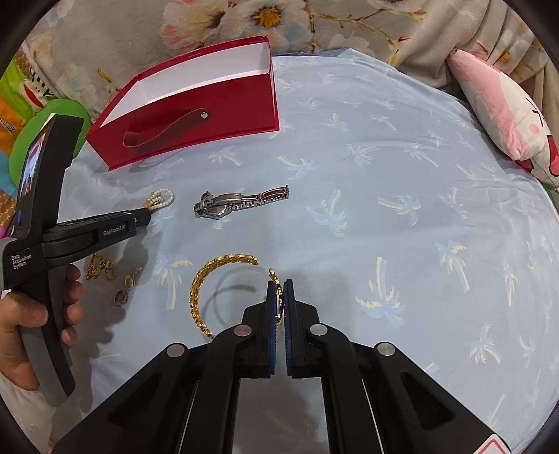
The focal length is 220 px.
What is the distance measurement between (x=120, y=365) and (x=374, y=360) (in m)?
0.205

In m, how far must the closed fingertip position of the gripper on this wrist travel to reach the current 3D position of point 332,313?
0.048

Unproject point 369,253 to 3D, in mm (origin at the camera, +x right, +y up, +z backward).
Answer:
(75, -16, -173)

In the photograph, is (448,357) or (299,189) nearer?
(448,357)

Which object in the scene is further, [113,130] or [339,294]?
[113,130]

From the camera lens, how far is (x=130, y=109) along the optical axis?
13.22 inches

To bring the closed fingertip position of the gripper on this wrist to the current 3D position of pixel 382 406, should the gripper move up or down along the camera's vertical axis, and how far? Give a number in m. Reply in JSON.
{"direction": "down", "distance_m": 0.019}

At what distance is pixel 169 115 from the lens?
0.784 ft

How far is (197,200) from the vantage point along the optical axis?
22.4 cm

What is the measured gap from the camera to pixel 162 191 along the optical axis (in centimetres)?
24.0

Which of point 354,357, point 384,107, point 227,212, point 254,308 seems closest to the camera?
point 354,357

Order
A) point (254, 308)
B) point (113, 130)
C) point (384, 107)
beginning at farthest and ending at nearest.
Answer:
1. point (384, 107)
2. point (113, 130)
3. point (254, 308)

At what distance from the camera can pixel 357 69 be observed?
1.204 ft

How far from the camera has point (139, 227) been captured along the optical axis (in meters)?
0.212

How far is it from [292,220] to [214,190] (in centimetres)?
9.7

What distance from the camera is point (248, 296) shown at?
0.534 feet

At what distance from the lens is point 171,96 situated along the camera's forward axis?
0.212 meters

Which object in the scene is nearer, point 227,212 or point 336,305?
point 336,305

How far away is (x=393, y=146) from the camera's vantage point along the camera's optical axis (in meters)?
0.254

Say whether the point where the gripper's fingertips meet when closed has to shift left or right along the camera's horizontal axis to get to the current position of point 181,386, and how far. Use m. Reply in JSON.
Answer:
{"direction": "left", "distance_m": 0.034}

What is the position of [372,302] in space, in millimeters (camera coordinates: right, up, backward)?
(70, -52, -151)

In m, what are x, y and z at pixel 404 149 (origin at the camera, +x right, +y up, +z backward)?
(0.171, 0.118, -0.250)

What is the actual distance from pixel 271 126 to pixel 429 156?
0.771ft

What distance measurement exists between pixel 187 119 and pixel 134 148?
8.7 cm

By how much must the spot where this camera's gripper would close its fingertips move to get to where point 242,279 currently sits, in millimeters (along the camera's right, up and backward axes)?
(-32, 0, -42)

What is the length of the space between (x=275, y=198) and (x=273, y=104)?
0.143m

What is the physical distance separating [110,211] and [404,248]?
360mm
